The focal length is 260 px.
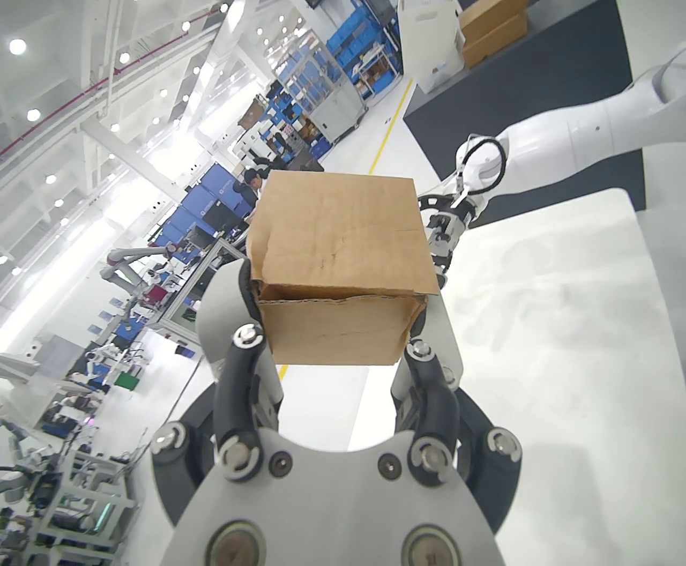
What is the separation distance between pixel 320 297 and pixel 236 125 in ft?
29.746

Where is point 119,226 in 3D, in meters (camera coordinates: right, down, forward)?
(-5.829, -1.616, 6.668)

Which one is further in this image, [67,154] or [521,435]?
[67,154]

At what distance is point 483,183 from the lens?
0.414 meters

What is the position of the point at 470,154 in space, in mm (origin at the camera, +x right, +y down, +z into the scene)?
(212, -207, 391)

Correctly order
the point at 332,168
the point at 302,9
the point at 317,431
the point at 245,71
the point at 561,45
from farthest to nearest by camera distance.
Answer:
the point at 245,71 > the point at 302,9 > the point at 332,168 > the point at 317,431 > the point at 561,45

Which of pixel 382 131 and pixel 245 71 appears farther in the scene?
pixel 245 71

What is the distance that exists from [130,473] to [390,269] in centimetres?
489.8

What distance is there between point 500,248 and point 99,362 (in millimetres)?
8651

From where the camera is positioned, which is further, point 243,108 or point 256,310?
point 243,108

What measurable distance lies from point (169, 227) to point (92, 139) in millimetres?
2700

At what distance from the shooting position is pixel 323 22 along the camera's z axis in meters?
5.768

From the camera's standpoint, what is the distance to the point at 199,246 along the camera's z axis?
3.694 metres

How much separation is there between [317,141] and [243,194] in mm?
3263

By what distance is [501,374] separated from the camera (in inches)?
19.62

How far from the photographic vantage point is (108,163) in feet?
20.859

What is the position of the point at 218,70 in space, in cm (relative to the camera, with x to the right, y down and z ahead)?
(-331.1, -616.4, 693.7)

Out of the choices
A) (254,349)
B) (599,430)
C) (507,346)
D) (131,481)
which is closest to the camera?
(254,349)

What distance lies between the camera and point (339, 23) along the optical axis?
575.9 centimetres

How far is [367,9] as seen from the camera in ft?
17.318

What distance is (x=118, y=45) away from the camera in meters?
5.047

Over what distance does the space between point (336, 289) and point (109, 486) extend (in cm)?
426.4

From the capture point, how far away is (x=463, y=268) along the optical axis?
70.5cm
